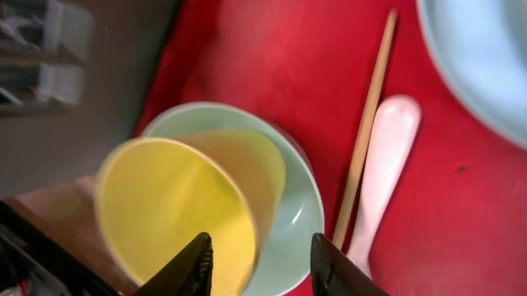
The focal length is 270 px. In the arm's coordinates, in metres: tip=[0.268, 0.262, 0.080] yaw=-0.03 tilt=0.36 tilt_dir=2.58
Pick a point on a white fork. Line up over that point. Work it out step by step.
White fork: pixel (383, 156)
Where the gripper would land: (263, 240)
Gap right in the picture ≈ 0.047 m
Gap up in the picture ≈ 0.015 m
Picture right, in the arm's axes = (cos(yaw), sin(yaw)) = (cos(-0.03), sin(-0.03)) = (1.000, -0.030)
Picture up, in the arm's axes = (-sin(yaw), cos(yaw)) = (0.030, 1.000)
Move = gap right * picture right + gap up * picture up = 0.047 * (1.000, -0.030) + 0.015 * (0.030, 1.000) = (0.047, 0.014) m
Target = tip + move = (0.268, 0.262) + (0.047, 0.014) = (0.315, 0.276) m
Length of the move = sqrt(0.047^2 + 0.014^2) = 0.049 m
Lined up before the move (within 0.02 m)? 0.049 >= 0.02, so no
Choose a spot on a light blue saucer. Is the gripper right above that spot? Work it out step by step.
Light blue saucer: pixel (298, 205)
Where the gripper would land: (263, 240)
Gap right in the picture ≈ -0.001 m
Gap up in the picture ≈ -0.022 m (measured parallel to the ground, though from here the point appears above the landing spot)
Picture right, in the arm's axes = (cos(yaw), sin(yaw)) = (cos(-0.03), sin(-0.03)) = (1.000, -0.030)
Picture up, in the arm's axes = (-sin(yaw), cos(yaw)) = (0.030, 1.000)
Move = gap right * picture right + gap up * picture up = -0.001 * (1.000, -0.030) + (-0.022) * (0.030, 1.000) = (-0.002, -0.022) m
Target = tip + move = (0.268, 0.262) + (-0.002, -0.022) = (0.266, 0.240) m
Length of the move = sqrt((-0.002)^2 + (-0.022)^2) = 0.022 m
Lined up (within 0.02 m)? 0.022 >= 0.02, so no
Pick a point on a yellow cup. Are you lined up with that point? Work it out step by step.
Yellow cup: pixel (178, 205)
Where the gripper would land: (263, 240)
Gap right in the picture ≈ -0.063 m
Gap up in the picture ≈ -0.012 m (measured parallel to the ground, though from here the point appears above the landing spot)
Picture right, in the arm's axes = (cos(yaw), sin(yaw)) = (cos(-0.03), sin(-0.03)) = (1.000, -0.030)
Picture up, in the arm's axes = (-sin(yaw), cos(yaw)) = (0.030, 1.000)
Move = gap right * picture right + gap up * picture up = -0.063 * (1.000, -0.030) + (-0.012) * (0.030, 1.000) = (-0.063, -0.010) m
Target = tip + move = (0.268, 0.262) + (-0.063, -0.010) = (0.205, 0.252) m
Length of the move = sqrt((-0.063)^2 + (-0.010)^2) = 0.064 m
Lined up (within 0.02 m)? 0.064 >= 0.02, so no
